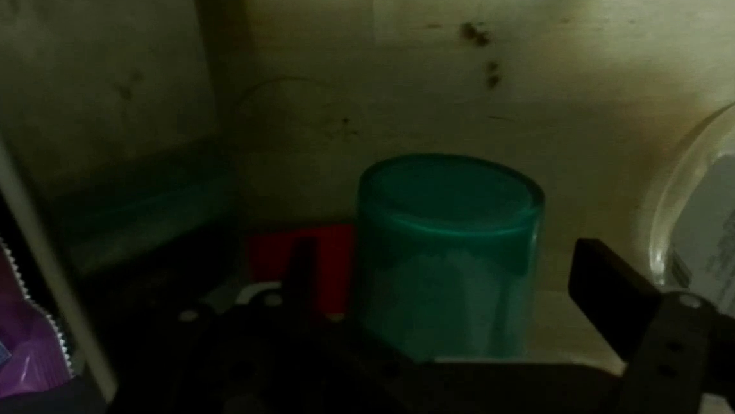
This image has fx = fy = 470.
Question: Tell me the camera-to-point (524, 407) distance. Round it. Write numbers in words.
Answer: Nine centimetres.

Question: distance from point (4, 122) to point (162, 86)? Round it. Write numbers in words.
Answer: Four centimetres.

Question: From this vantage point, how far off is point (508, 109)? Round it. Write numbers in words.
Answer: Eighteen centimetres.

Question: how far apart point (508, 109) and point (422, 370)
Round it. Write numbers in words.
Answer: Thirteen centimetres.

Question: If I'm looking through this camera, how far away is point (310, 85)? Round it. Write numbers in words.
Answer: Nineteen centimetres.

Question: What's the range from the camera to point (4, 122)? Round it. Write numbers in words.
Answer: Seven centimetres.

